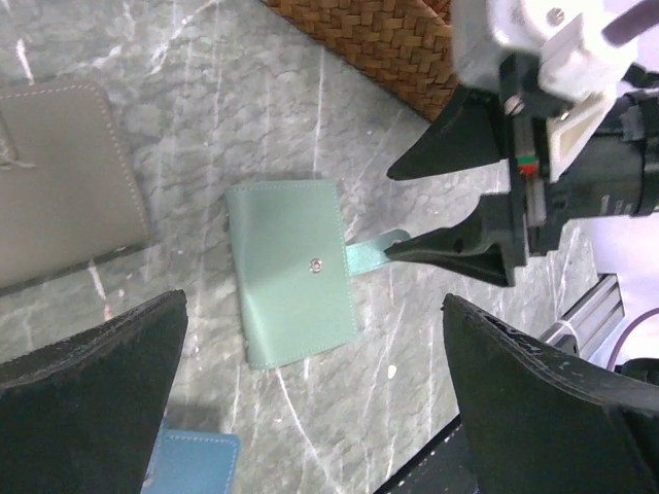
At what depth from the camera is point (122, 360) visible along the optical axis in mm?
103

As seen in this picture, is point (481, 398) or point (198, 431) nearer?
point (481, 398)

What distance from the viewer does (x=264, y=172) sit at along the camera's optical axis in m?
0.277

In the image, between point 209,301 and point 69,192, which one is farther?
point 209,301

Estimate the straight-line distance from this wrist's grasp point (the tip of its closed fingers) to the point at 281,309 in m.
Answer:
0.107

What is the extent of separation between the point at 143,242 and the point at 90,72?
3.41 inches

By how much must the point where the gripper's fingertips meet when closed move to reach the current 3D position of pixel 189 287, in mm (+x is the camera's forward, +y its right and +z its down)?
(92, -70, 4)

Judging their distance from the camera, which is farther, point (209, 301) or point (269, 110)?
point (269, 110)

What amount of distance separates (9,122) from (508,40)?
0.185m

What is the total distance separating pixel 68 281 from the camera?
20.5 cm

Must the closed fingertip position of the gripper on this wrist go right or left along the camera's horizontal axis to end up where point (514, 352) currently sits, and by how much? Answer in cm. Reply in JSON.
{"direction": "right", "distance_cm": 4.4}

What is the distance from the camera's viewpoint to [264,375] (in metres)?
0.267

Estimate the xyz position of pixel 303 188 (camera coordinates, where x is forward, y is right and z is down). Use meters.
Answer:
(0.271, -0.016, -0.035)

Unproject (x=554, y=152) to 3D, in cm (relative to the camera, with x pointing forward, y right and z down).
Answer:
(17.9, 9.1, -3.8)

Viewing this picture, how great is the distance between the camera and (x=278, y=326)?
25.1cm

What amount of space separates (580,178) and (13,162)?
238 millimetres

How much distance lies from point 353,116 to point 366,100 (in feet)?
0.066

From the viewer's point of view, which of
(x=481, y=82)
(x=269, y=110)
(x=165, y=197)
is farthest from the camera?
(x=269, y=110)

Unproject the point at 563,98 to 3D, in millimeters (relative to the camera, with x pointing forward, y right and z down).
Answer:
(144, 76, -48)

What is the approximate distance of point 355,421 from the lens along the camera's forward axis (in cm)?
31.0

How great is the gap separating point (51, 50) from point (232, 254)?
0.431 feet

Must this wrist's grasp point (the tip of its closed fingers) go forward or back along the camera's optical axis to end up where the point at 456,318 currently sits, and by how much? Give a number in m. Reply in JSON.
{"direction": "back", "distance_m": 0.018}

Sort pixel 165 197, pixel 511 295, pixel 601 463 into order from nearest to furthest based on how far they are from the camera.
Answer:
pixel 601 463
pixel 165 197
pixel 511 295

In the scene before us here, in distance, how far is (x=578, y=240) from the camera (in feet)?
1.908

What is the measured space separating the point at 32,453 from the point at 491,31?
157 mm

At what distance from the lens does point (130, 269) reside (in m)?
0.223

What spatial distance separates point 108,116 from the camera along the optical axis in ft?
0.649
